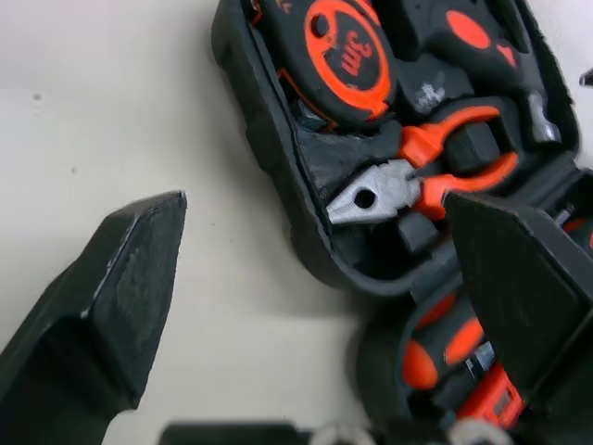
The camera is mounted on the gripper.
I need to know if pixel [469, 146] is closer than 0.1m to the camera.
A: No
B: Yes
A

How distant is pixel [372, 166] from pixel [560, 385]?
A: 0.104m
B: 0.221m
A

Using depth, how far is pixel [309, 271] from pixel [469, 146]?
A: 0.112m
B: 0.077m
A

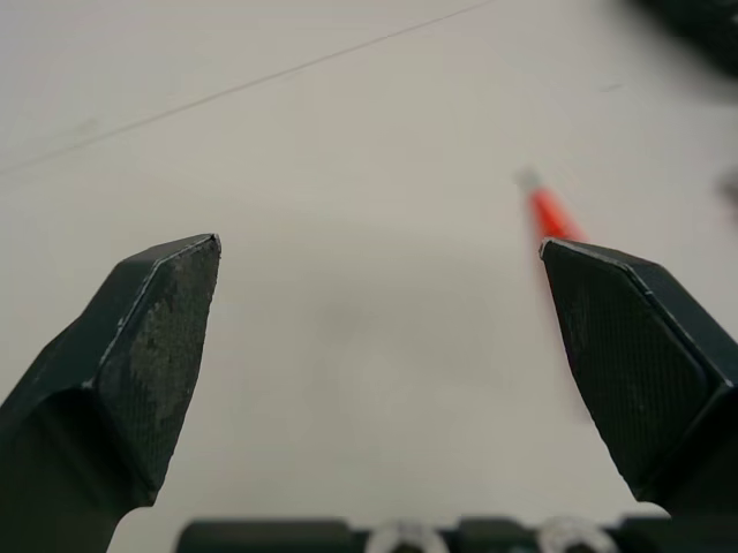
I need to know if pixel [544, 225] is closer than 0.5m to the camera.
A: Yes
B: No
A

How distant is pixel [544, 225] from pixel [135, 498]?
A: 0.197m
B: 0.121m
A

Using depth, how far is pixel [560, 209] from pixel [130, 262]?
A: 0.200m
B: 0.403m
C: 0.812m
A

